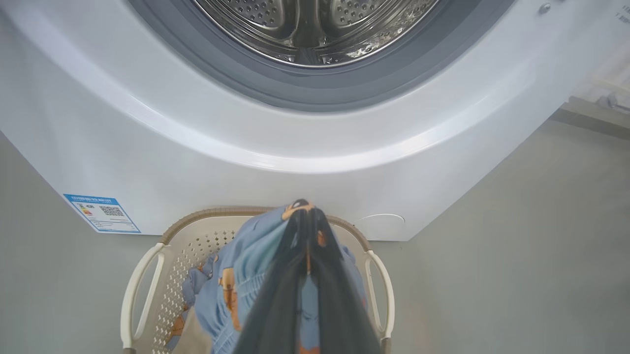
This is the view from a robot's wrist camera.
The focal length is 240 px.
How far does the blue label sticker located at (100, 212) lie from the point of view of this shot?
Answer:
326 mm
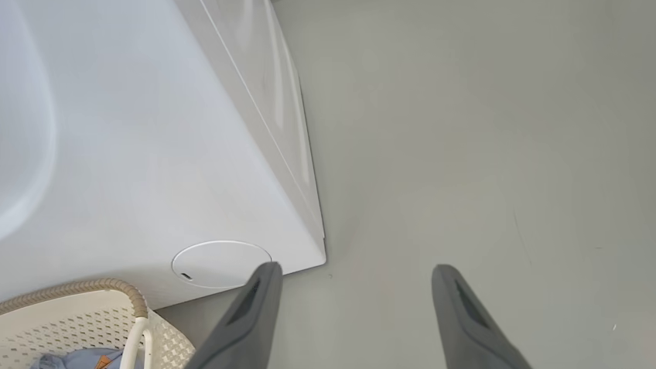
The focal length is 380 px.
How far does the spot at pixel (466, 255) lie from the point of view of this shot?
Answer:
425 mm
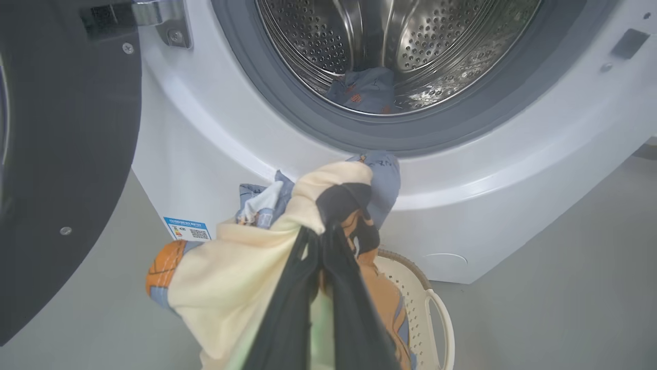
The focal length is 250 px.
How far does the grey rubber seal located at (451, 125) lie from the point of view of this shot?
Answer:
275 mm
